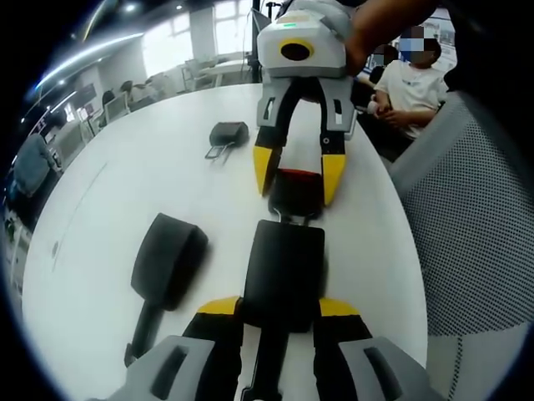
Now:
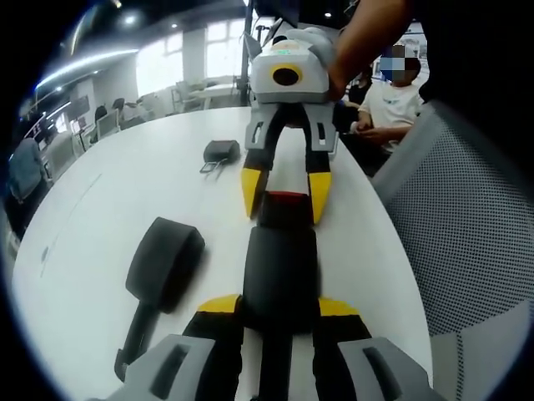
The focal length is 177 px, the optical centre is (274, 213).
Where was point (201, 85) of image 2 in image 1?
[212, 62]
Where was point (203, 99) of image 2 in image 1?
[214, 76]
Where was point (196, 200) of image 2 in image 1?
[201, 189]
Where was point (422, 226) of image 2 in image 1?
[439, 226]
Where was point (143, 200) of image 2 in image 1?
[149, 190]
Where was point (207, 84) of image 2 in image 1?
[218, 61]
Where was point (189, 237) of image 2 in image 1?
[191, 236]
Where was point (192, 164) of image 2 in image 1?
[199, 147]
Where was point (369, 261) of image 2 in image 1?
[380, 262]
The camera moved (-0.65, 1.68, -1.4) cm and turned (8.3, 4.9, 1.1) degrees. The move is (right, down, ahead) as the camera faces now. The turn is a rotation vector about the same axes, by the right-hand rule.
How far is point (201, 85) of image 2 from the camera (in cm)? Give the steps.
In image 1: (212, 62)
Lens distortion: too large to triangulate
Depth by eye ≈ 289.9 cm
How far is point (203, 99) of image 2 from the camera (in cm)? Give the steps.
In image 1: (214, 76)
Lens distortion: too large to triangulate
Depth by eye ≈ 175.6 cm
